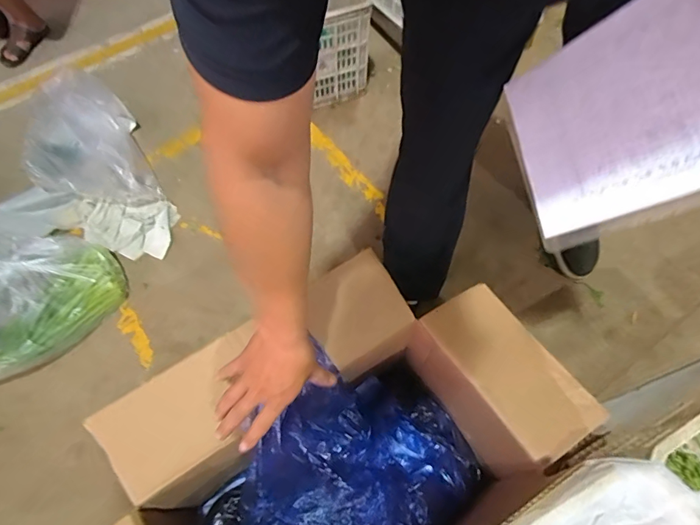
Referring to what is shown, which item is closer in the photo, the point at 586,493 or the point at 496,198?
the point at 586,493

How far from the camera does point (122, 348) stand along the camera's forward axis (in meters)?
1.060

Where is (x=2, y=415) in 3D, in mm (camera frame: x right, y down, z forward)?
(-807, 356, 960)

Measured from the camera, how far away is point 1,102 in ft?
4.973

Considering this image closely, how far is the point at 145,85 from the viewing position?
4.726ft

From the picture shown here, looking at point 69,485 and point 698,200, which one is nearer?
point 698,200

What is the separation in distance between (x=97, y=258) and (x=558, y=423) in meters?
1.088

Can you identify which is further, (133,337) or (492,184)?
(492,184)

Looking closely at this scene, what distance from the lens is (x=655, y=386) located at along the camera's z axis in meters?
0.949

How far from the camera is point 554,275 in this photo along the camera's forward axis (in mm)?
1157

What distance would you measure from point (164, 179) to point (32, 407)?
0.709 metres

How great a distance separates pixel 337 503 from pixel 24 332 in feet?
2.715

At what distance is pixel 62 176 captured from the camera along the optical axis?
4.093ft

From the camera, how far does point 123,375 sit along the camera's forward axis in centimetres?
102.2

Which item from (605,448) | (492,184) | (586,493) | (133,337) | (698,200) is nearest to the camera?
(698,200)

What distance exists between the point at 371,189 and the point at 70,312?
0.860 m

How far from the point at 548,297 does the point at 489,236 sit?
0.210 meters

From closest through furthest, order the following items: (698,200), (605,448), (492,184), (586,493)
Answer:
(698,200) < (586,493) < (605,448) < (492,184)

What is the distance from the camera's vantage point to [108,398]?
99.3 centimetres

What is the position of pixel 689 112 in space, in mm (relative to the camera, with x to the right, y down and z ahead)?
(329, -146, 450)

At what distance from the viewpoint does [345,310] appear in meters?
0.729

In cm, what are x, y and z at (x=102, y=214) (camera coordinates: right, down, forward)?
(-72.2, -14.0, 122.5)

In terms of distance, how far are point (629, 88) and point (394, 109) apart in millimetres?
1007
